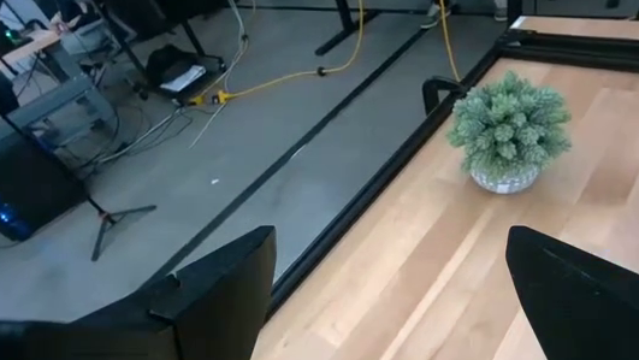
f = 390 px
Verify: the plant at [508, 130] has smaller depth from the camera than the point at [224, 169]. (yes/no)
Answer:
Yes
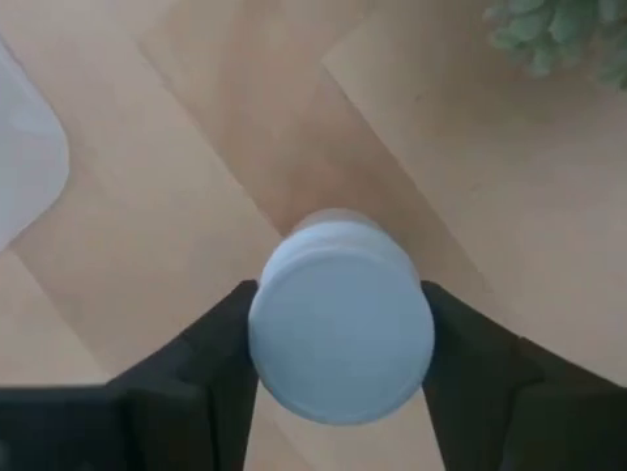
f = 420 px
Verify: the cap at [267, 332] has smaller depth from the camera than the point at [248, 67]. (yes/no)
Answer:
Yes
